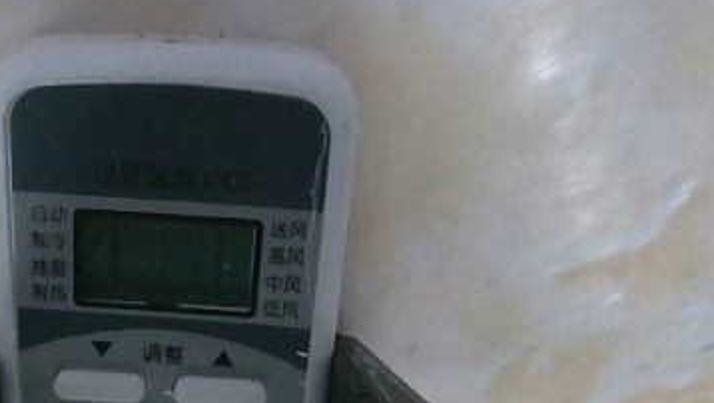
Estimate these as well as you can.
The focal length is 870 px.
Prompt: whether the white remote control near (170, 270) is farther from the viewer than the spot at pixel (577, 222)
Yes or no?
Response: no

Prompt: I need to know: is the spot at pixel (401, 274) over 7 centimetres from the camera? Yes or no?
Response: yes

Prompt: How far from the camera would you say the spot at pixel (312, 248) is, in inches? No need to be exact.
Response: roughly 5 inches

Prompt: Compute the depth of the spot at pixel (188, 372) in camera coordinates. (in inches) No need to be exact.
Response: roughly 5 inches

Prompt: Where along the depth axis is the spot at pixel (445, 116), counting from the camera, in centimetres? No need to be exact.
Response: roughly 14 centimetres

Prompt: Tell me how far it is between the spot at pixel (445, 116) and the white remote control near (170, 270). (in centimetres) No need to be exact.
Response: roughly 5 centimetres

